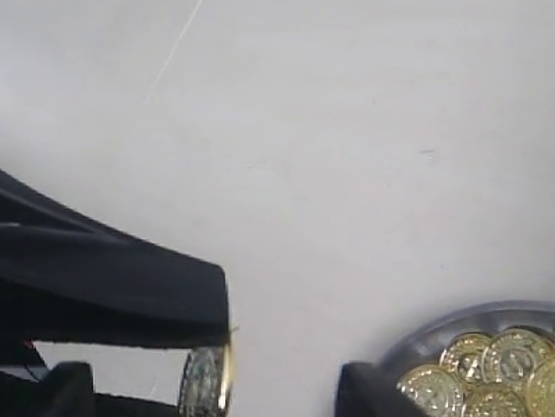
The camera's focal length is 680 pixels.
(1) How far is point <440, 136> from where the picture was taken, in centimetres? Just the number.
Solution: 45.8
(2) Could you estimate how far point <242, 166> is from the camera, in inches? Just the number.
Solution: 23.7
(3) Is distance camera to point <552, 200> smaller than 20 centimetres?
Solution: no
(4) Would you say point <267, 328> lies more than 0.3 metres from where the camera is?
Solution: yes
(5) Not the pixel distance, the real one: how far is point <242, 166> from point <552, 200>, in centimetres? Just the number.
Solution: 28.4
